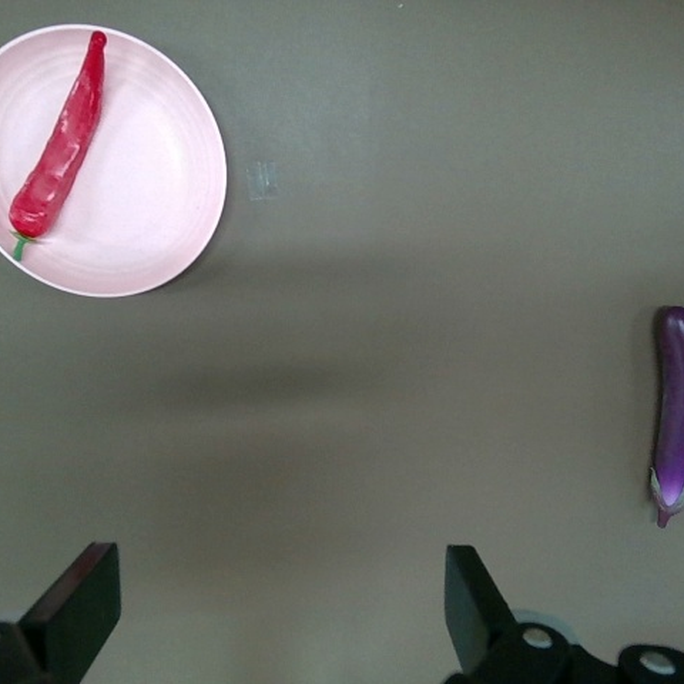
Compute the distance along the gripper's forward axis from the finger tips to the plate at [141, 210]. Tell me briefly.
Approx. 298 mm.

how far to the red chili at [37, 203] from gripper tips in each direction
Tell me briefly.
Travel 205 mm left, 150 mm up and 268 mm forward.

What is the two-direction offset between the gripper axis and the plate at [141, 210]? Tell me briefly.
Shift 135 mm left and 149 mm up.

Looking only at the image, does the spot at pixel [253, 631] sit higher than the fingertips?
No.

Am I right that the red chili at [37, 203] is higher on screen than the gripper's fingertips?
Yes.

